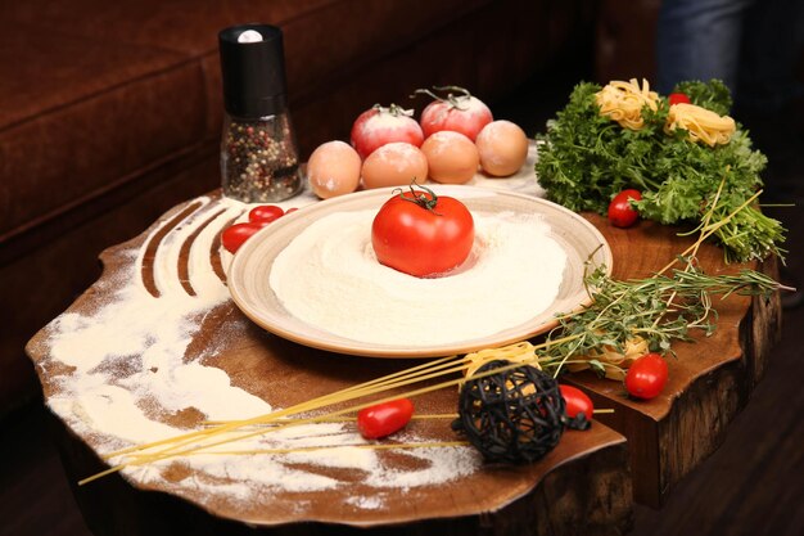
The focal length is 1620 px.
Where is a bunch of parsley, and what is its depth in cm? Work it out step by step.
Position in the image: (659, 170)
Edges: (538, 136), (782, 226)
Size in the image = sqrt((782 - 538)^2 + (226 - 136)^2) = 260 px
True size: about 22.1 cm
Depth = focal length * true size / size in the image = 1620 * 22.1 / 260 = 137.7 cm
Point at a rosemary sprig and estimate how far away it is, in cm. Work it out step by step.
Position in the image: (645, 312)
Edges: (542, 346), (768, 276)
Size in the image = sqrt((768 - 542)^2 + (346 - 276)^2) = 237 px
True size: about 17.3 cm
Depth = focal length * true size / size in the image = 1620 * 17.3 / 237 = 118.3 cm
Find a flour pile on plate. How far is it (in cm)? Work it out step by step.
Position in the image: (411, 302)
Edges: (270, 284), (563, 276)
Size in the image = sqrt((563 - 270)^2 + (284 - 276)^2) = 293 px
True size: about 22.1 cm
Depth = focal length * true size / size in the image = 1620 * 22.1 / 293 = 122.2 cm
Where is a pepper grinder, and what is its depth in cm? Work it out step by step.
Position in the image: (256, 117)
Edges: (249, 25), (263, 202)
Size in the image = sqrt((263 - 249)^2 + (202 - 25)^2) = 178 px
True size: about 15.9 cm
Depth = focal length * true size / size in the image = 1620 * 15.9 / 178 = 144.7 cm
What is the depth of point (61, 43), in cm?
187.2
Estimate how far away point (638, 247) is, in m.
1.328
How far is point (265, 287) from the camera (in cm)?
125.7
